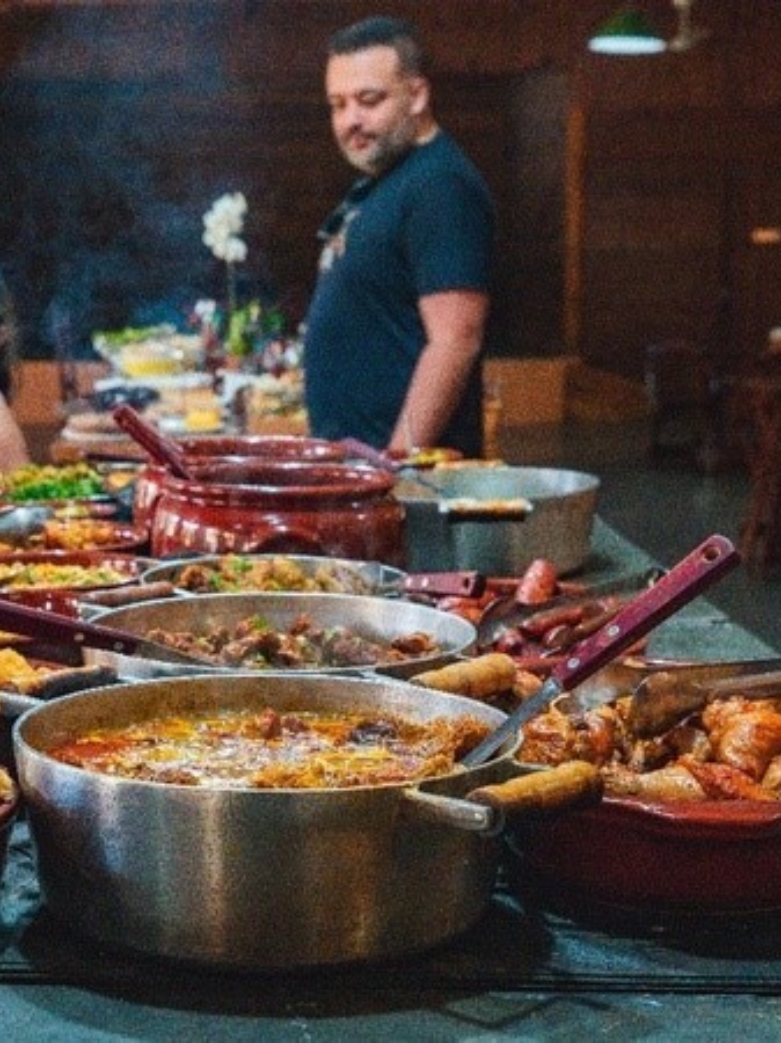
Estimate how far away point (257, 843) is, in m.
1.079
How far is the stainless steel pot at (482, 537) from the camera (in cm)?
226.0
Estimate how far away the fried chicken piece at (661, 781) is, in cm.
121.4
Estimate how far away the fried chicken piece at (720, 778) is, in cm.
122.9
